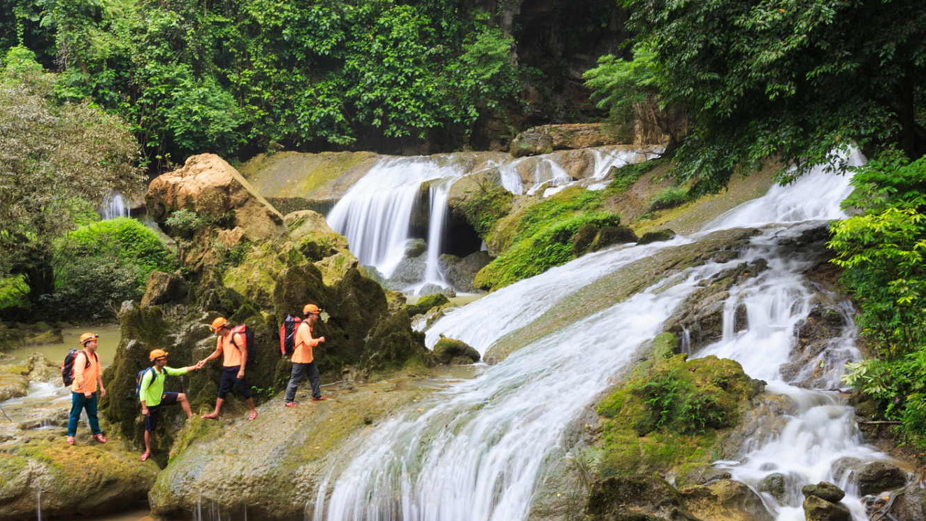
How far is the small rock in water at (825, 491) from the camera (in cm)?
602.3
